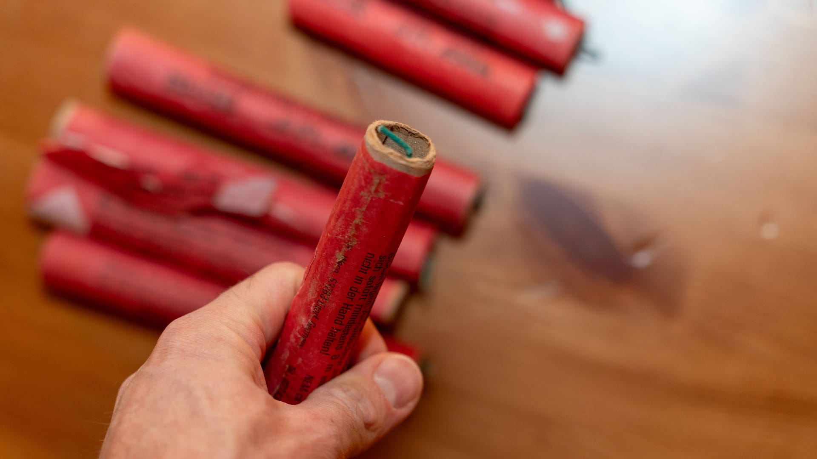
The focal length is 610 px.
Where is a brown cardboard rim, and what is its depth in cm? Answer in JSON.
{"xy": [399, 157], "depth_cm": 18.1}
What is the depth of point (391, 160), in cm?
18.1
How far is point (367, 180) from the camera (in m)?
0.187
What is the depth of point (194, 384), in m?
0.208
